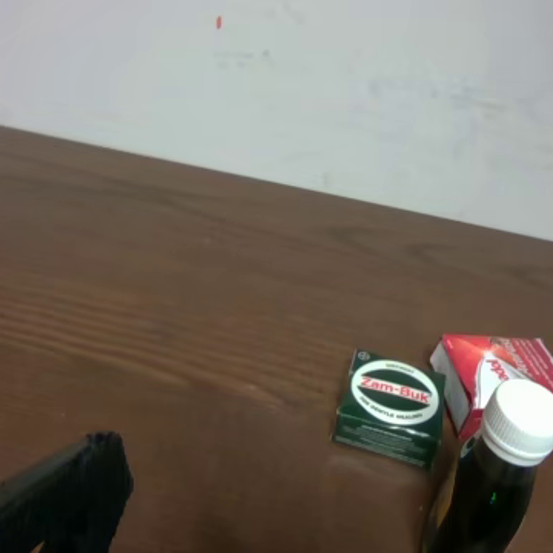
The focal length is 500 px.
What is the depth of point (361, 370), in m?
0.318
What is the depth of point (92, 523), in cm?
8.4
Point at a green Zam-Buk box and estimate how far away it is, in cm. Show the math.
Pixel: (390, 407)
Edges: (345, 394), (442, 423)
Size in the image = √((442 − 345)² + (423 − 394)²) = 101 px
Actual size ≈ 6.0 cm
Depth = focal length × actual size / size in the image = 500 × 6.0 / 101 = 29.7 cm
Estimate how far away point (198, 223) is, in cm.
49.3
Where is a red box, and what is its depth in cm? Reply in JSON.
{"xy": [476, 360], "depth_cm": 33.5}
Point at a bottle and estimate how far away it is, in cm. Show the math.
Pixel: (480, 506)
Edges: (459, 457), (530, 493)
Size in the image = √((530 − 459)² + (493 − 457)²) = 80 px
Actual size ≈ 3.1 cm
Depth = focal length × actual size / size in the image = 500 × 3.1 / 80 = 19.4 cm
